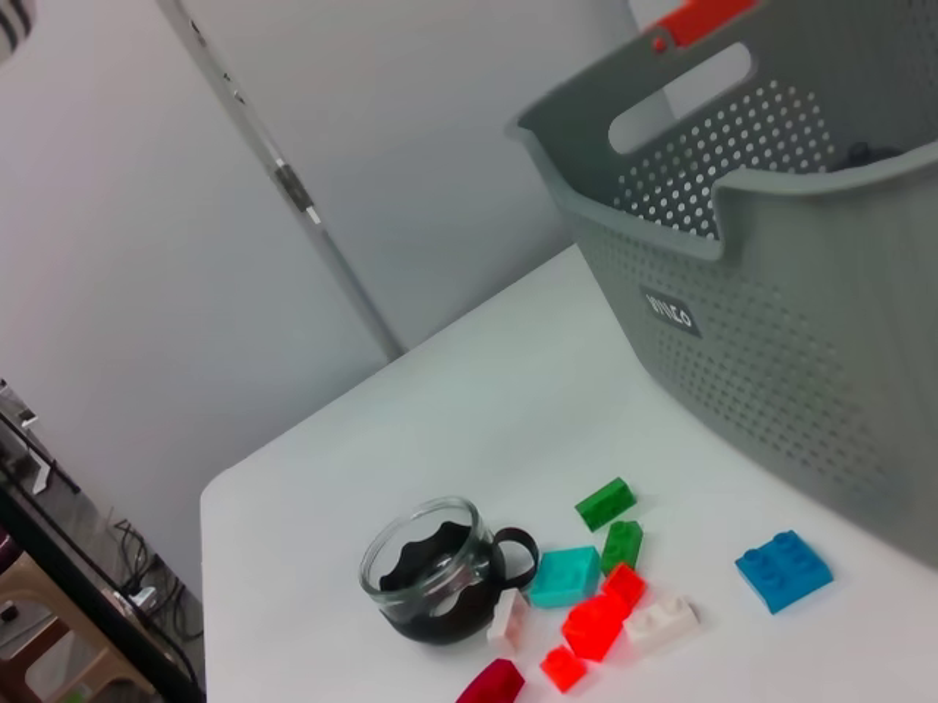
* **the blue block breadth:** 3.3 centimeters
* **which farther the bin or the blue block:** the blue block
